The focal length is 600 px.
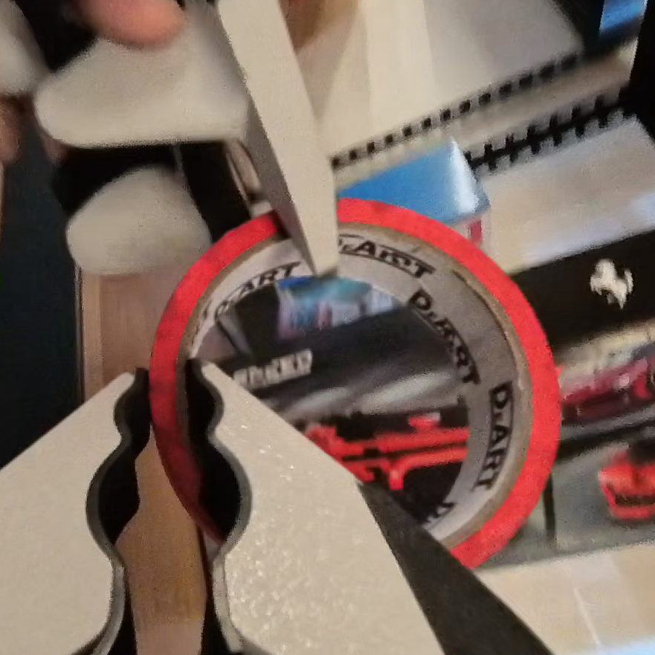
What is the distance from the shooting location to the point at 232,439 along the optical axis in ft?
0.340

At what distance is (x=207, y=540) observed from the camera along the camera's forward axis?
0.989ft

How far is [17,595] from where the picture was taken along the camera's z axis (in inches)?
2.55

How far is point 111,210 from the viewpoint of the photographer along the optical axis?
19.1cm

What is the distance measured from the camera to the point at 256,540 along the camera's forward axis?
81 mm
